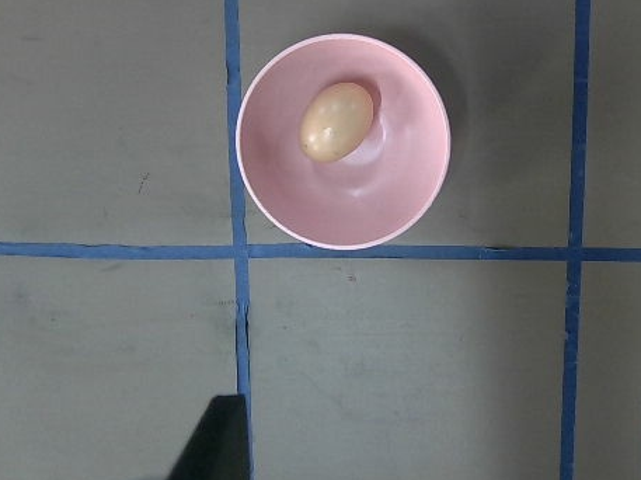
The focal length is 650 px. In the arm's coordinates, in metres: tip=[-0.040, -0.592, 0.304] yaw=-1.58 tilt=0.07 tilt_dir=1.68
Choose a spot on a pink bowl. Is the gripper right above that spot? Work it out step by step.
Pink bowl: at (386, 195)
Going straight down, the gripper lands at: (436, 207)
Gap right in the picture ~ -0.034 m
Gap up in the picture ~ 0.011 m
Picture right, in the arm's axes = (cos(yaw), sin(yaw)) = (cos(-1.58), sin(-1.58)) = (-0.009, -1.000)
Picture up, in the arm's axes = (-sin(yaw), cos(yaw)) = (1.000, -0.009)
Move = gap right * picture right + gap up * picture up = -0.034 * (-0.009, -1.000) + 0.011 * (1.000, -0.009) = (0.011, 0.034) m
Target = tip + move = (-0.040, -0.592) + (0.011, 0.034) = (-0.029, -0.558) m
Length of the move = sqrt(0.011**2 + 0.034**2) = 0.036 m
Lined up (within 0.02 m)? 0.036 >= 0.02, so no
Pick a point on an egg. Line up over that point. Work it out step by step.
Egg: at (337, 121)
Going straight down, the gripper lands at: (436, 207)
Gap right in the picture ~ -0.065 m
Gap up in the picture ~ 0.062 m
Picture right, in the arm's axes = (cos(yaw), sin(yaw)) = (cos(-1.58), sin(-1.58)) = (-0.009, -1.000)
Picture up, in the arm's axes = (-sin(yaw), cos(yaw)) = (1.000, -0.009)
Move = gap right * picture right + gap up * picture up = -0.065 * (-0.009, -1.000) + 0.062 * (1.000, -0.009) = (0.063, 0.064) m
Target = tip + move = (-0.040, -0.592) + (0.063, 0.064) = (0.023, -0.528) m
Length of the move = sqrt(0.063**2 + 0.064**2) = 0.090 m
Already lined up (within 0.02 m)? 0.090 >= 0.02, so no
